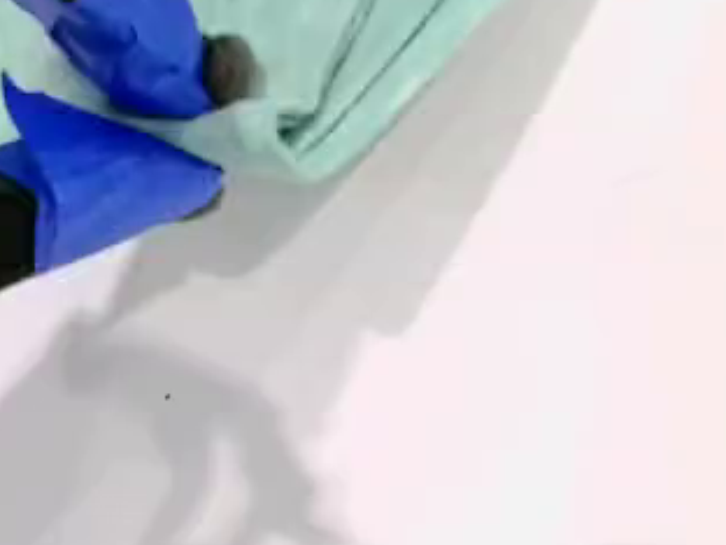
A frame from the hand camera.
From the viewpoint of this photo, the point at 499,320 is 12 cm away.
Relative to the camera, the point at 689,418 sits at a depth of 11 cm.
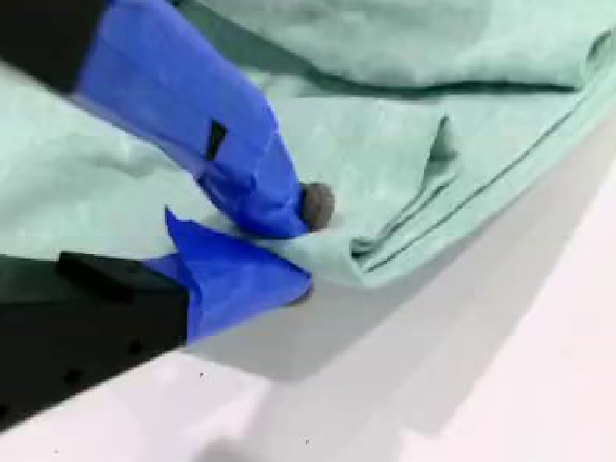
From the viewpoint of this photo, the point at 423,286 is 14 cm away.
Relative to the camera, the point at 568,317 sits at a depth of 13 cm.
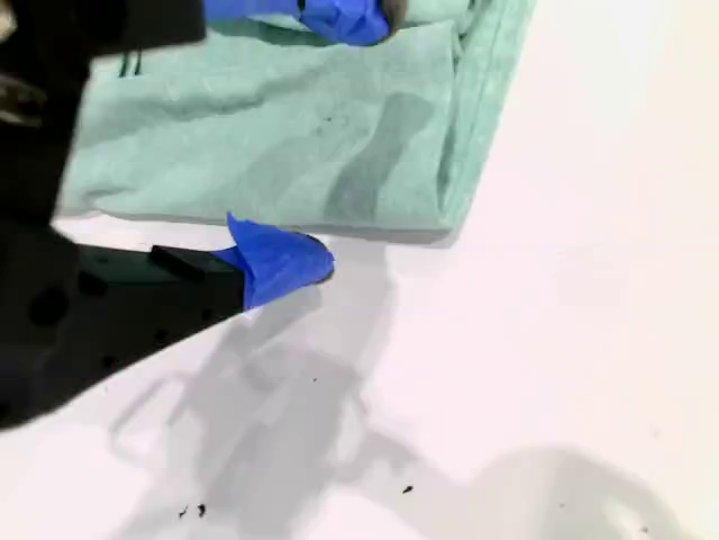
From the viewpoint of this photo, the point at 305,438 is 11 cm away.
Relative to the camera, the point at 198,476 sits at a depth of 11 cm.
